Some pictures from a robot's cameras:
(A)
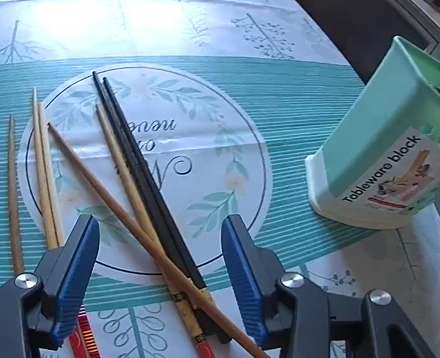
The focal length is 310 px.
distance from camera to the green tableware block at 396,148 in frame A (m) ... 0.18
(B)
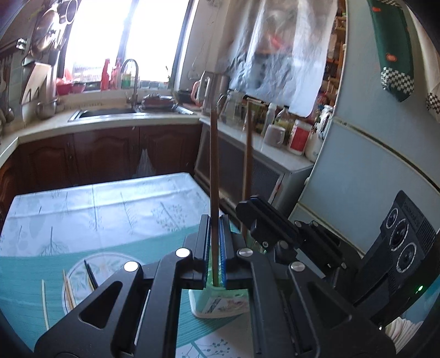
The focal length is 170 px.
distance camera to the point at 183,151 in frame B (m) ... 1.01
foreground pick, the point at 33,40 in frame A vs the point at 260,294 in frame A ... point at 260,294 in frame A
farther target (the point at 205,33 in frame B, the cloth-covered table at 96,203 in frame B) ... point at 205,33 in frame B
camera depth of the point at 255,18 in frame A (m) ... 0.40
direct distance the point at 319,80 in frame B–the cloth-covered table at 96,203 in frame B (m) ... 1.06
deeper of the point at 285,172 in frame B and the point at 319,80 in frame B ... point at 319,80 in frame B
